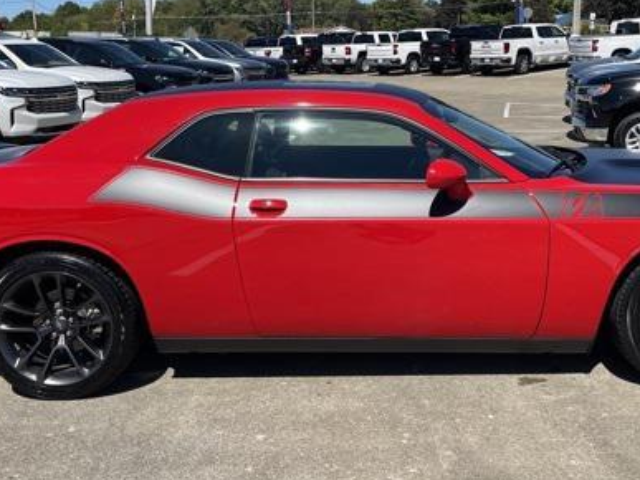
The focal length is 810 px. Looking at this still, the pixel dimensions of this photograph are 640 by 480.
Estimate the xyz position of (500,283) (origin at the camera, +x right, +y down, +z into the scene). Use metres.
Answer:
(0.83, 0.20, 3.71)

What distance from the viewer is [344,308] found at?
12.4 ft

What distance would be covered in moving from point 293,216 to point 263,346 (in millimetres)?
686

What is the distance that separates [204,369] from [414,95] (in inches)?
71.9

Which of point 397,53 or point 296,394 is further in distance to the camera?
point 397,53

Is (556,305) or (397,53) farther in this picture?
(397,53)

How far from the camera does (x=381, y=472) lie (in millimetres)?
3272

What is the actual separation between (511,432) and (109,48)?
1607 centimetres

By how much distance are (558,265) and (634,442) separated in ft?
2.71

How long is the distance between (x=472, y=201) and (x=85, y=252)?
6.06 feet

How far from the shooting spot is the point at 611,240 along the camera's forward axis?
368 cm

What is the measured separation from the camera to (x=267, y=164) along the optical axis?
386 centimetres

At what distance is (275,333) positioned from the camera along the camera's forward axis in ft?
12.8

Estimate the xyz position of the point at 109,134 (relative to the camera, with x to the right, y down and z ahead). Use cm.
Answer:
(-102, -51, 396)

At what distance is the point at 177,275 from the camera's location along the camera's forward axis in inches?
151

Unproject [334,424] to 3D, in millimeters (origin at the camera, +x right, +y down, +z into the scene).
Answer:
(69, 829, 3676)

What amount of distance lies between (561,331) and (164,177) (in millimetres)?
2008

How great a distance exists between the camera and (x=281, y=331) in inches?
153

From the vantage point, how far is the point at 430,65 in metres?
33.8

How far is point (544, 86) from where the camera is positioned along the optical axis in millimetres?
26578

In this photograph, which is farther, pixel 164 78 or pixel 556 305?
pixel 164 78

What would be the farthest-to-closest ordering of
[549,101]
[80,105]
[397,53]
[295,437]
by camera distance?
[397,53] > [549,101] > [80,105] > [295,437]

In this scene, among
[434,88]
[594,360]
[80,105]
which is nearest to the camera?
[594,360]
